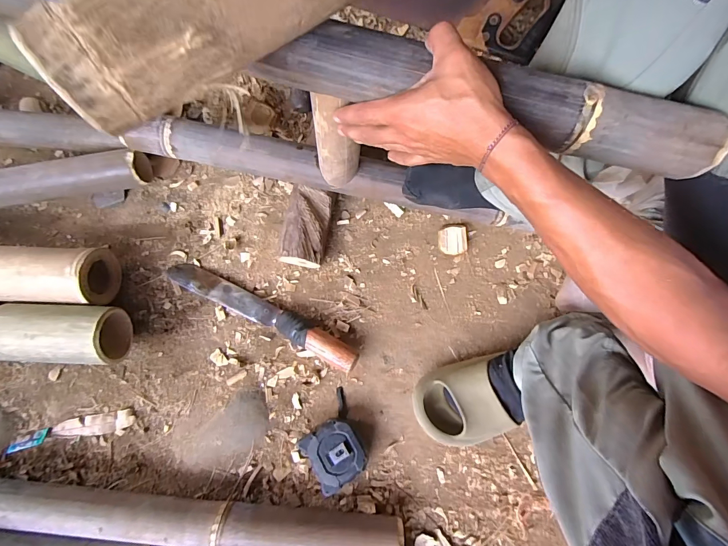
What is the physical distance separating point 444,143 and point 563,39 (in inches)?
6.52

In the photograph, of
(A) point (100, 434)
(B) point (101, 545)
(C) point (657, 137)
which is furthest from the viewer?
(A) point (100, 434)

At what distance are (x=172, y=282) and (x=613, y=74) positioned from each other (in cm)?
63.2

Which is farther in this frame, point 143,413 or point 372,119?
point 143,413

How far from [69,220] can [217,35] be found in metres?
0.572

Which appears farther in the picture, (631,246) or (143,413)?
(143,413)

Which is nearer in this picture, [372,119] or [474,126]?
[474,126]

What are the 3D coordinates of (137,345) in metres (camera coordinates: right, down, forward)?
(-0.359, 0.116, 0.576)

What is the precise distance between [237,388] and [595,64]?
585 mm

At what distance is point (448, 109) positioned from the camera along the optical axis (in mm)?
284

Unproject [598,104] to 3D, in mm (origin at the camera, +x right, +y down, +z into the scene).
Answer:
(195, -141, 303)

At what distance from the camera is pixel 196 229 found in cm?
61.3

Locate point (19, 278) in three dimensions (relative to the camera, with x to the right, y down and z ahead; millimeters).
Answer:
(-488, 8, 514)

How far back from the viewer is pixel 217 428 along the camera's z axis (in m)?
0.522

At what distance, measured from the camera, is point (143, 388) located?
1.854 ft

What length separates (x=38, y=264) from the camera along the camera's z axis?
51.7 cm

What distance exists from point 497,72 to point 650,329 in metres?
0.232

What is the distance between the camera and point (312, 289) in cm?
58.8

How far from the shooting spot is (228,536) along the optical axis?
0.464 metres

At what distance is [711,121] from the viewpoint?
0.303 meters

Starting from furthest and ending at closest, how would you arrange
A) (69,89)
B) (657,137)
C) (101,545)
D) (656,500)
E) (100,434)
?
(100,434) → (101,545) → (657,137) → (656,500) → (69,89)

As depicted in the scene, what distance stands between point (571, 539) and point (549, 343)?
225 millimetres

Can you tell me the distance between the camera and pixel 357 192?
0.547m
